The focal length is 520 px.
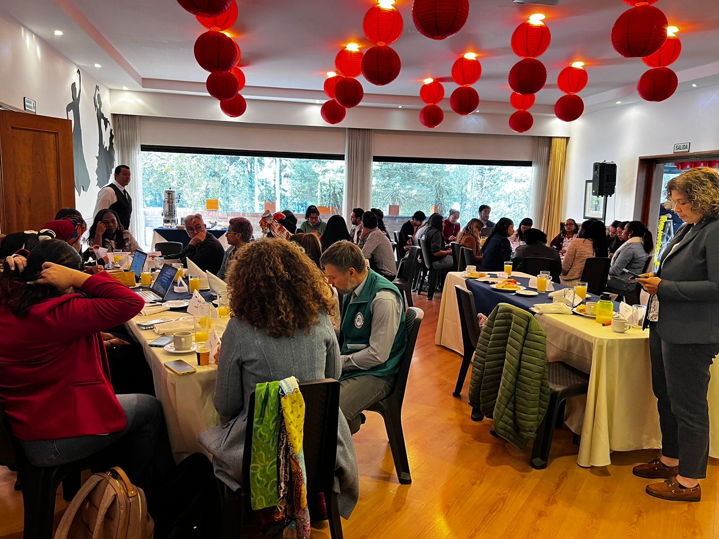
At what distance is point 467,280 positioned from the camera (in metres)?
4.69

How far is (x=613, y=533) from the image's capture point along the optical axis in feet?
7.55

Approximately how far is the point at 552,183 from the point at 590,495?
9304 millimetres

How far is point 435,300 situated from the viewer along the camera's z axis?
25.0 ft

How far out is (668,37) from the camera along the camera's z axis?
16.4 ft

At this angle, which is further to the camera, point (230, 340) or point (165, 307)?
point (165, 307)

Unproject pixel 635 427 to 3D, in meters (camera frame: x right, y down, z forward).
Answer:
(1.55, 0.89, 2.90)

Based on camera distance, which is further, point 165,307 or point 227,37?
point 227,37

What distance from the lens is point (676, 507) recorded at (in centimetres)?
250

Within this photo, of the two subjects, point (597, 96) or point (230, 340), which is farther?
point (597, 96)

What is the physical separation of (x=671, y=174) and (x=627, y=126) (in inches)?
45.1

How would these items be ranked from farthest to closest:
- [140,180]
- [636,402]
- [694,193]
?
[140,180], [636,402], [694,193]

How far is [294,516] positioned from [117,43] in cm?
658

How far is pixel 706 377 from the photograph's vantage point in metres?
2.44

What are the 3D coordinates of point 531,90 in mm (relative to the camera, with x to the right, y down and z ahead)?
(1637, -1701, 4930)

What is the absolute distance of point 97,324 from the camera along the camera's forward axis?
5.95ft

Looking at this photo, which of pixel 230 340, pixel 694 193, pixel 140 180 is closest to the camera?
pixel 230 340

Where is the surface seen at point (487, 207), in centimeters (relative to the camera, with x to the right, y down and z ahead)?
(231, -111, 931)

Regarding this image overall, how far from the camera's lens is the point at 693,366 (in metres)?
2.44

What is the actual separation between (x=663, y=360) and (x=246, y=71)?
23.3ft

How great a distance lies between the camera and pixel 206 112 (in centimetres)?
951

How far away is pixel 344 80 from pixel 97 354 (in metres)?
4.51

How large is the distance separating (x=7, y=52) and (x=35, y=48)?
0.78 meters
